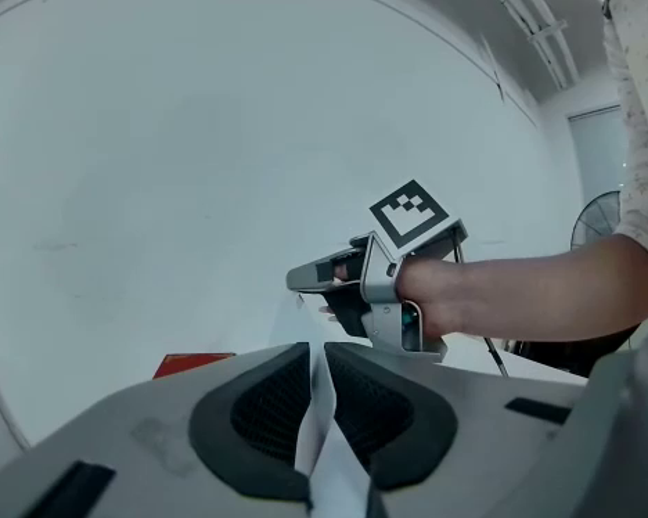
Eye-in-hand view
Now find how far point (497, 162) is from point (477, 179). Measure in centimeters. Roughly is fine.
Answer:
31 cm
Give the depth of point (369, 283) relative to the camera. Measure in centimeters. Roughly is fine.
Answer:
17 cm
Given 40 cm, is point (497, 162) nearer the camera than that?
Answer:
No
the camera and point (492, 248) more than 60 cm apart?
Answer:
Yes
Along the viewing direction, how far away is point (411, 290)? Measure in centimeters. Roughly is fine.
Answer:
16 cm
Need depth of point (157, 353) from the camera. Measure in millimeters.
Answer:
383 mm
